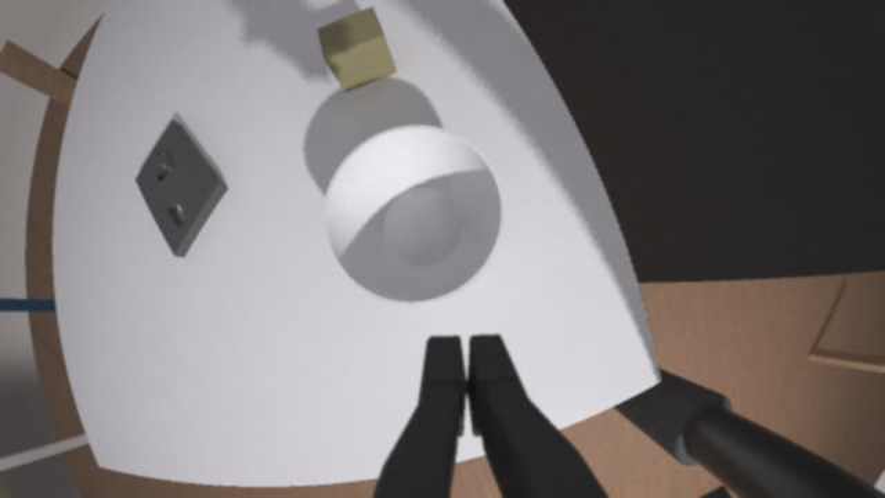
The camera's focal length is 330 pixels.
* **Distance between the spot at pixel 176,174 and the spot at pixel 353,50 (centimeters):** 27
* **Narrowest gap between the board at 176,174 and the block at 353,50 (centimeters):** 17
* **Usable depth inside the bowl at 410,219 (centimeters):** 7
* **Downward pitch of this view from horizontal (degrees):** 83
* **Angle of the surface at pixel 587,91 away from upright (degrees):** 0
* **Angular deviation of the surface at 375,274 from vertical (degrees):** 23
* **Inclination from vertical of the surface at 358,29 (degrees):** 90
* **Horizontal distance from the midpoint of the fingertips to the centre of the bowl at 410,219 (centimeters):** 9
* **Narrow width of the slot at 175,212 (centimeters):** 2
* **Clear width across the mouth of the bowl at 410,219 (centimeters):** 13
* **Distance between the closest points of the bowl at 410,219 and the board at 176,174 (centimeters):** 18
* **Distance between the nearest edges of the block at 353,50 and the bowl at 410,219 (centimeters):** 11
